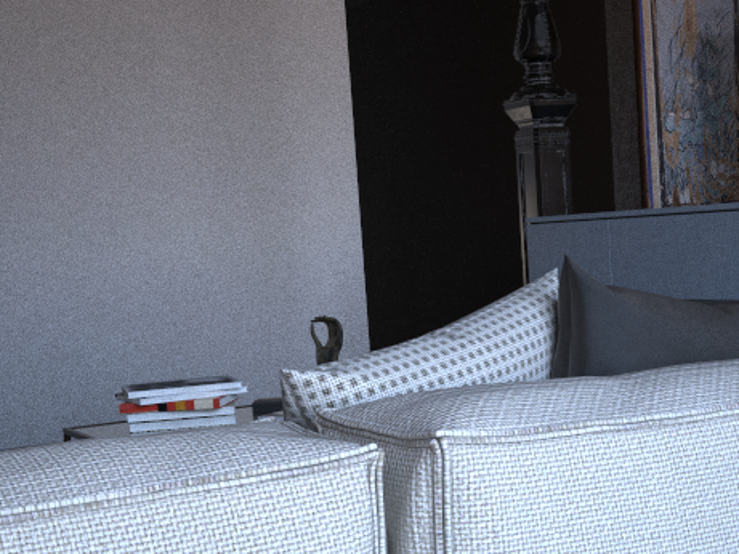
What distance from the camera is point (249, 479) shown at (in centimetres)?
118

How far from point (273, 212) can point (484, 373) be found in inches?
204

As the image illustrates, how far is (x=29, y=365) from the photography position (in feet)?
20.6

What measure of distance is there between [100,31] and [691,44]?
3226mm

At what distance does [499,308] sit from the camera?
5.75 feet

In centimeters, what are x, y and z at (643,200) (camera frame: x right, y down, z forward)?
(147, -41, 767)

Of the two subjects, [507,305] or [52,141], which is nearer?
[507,305]

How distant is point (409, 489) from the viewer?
127cm

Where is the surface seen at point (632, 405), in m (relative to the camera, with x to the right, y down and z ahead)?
(0.26, 0.13, 1.40)

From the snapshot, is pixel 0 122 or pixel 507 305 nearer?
pixel 507 305

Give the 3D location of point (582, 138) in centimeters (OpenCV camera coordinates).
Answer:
(117, -75, 785)

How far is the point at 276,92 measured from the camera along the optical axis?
6.78 meters

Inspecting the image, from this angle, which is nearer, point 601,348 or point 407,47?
point 601,348

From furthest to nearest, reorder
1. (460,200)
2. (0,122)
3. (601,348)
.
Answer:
1. (460,200)
2. (0,122)
3. (601,348)

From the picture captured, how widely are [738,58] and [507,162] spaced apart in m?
1.47

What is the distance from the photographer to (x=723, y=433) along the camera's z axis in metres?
1.40

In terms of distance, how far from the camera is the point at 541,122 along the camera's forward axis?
513 centimetres

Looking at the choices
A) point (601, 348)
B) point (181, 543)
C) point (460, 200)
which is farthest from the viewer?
point (460, 200)

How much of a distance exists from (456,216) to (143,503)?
8.09 m

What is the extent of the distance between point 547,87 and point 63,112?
7.58ft

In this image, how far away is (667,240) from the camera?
4189 millimetres

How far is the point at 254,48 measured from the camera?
22.1ft

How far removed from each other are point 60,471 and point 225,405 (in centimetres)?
214
